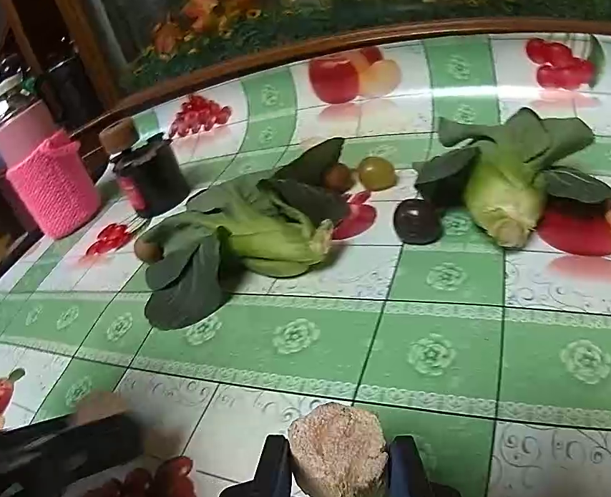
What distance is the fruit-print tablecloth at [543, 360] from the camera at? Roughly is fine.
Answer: 0.16m.
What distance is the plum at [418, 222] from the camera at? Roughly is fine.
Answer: 0.24m.
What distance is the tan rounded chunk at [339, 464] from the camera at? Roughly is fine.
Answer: 0.10m.
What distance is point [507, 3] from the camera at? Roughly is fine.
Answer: 0.89m.
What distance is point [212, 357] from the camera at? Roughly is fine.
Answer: 0.22m.
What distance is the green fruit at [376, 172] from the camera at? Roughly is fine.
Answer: 0.30m.
